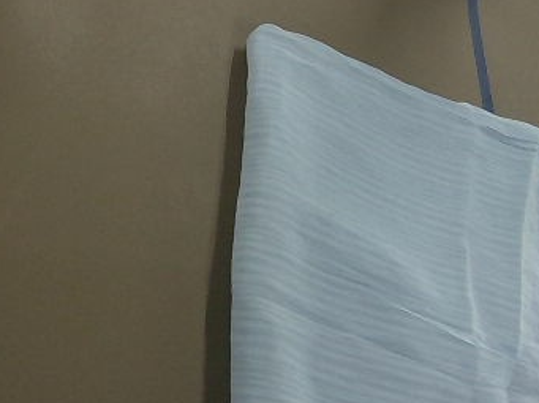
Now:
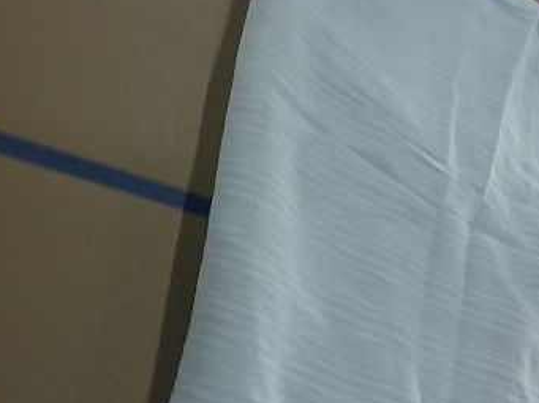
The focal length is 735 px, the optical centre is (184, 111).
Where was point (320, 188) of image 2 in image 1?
[341, 397]
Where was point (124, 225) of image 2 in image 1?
out of view
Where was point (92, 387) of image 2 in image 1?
out of view
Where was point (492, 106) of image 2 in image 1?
[508, 248]
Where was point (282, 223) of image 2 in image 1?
out of view
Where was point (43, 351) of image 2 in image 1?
out of view
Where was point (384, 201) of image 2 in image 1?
[412, 391]
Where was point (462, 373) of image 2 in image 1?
out of view
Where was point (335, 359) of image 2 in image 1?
out of view
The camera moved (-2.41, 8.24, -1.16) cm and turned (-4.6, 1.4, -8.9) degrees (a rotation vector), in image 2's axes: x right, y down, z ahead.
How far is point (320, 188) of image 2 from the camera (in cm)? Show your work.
Match in image 1: (341, 397)
Lens distortion: small
Without the rotation = (341, 397) rotated by (4.6, -1.4, 8.9) degrees = (278, 349)
Parallax in y = 349 - 188 = 161 px
Pixels from centre = 349 - 111 = 238 px
Depth = (focal length * move down - pixels from centre * move ahead) / parallax = (735 * 8.24 - 238 * (-1.16)) / 161 = (6056.4 - (-276.08)) / 161 = 6332.48 / 161 = 39.3 cm
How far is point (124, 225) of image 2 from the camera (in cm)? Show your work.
Match in image 1: out of view, so can't triangulate
Depth: about 33.3 cm
